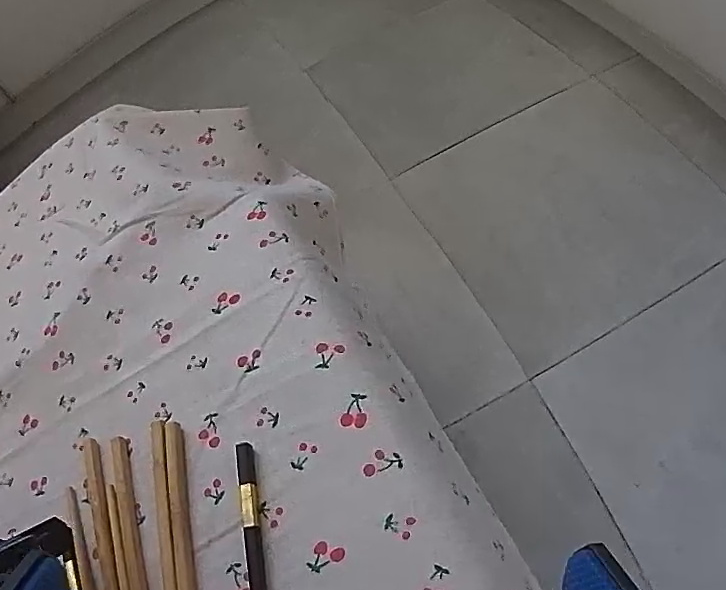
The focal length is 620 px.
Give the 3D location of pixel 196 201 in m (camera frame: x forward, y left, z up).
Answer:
(0.387, 0.106, 0.062)

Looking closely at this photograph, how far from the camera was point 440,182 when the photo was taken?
684 millimetres

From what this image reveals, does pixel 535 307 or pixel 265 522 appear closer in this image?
pixel 265 522

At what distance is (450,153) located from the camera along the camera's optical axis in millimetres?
703

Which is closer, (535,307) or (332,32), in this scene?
(535,307)

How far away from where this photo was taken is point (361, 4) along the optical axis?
3.101 feet

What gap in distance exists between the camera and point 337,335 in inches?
11.95

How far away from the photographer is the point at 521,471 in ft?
1.61

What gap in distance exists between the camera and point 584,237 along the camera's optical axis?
0.59 metres

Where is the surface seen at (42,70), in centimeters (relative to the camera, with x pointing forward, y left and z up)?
(103.3, 60.7, 46.1)

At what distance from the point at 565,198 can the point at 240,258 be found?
40.1 centimetres

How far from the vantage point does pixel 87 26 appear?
1019 millimetres

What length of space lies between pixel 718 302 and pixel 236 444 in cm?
45.9

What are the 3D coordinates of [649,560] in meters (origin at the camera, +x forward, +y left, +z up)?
(0.419, -0.233, -0.201)

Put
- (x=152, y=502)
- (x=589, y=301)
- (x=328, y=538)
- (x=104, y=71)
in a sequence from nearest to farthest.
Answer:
(x=328, y=538) < (x=152, y=502) < (x=589, y=301) < (x=104, y=71)

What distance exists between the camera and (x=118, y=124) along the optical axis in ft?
1.56

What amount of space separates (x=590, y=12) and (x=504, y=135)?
0.831 ft

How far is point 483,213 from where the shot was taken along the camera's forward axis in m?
0.64

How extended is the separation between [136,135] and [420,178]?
335 millimetres

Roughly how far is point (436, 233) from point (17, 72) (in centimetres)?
90.1

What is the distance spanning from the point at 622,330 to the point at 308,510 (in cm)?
38.2

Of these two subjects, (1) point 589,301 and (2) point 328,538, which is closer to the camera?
(2) point 328,538

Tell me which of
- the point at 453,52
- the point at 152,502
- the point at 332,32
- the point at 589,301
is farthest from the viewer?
the point at 332,32
